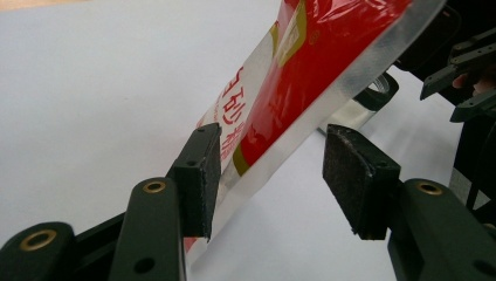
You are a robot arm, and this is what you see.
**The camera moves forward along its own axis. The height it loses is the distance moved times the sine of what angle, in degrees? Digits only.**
49

